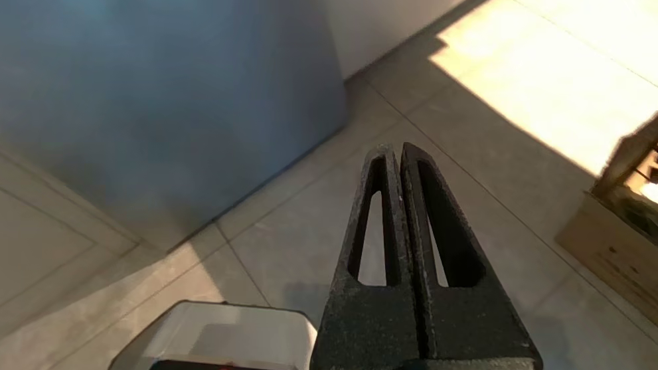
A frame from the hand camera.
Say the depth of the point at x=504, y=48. Estimated at 125.3 cm.
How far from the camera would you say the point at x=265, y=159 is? Estimated at 110.5 cm.
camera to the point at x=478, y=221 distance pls Approximately 101.8 cm.
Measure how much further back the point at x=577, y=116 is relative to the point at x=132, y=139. The point at x=577, y=116 is farther by 26.2 cm.
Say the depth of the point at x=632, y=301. 84.6 cm.
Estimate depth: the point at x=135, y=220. Estimated at 99.7 cm.
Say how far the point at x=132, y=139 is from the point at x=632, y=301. 104.7 cm or so.
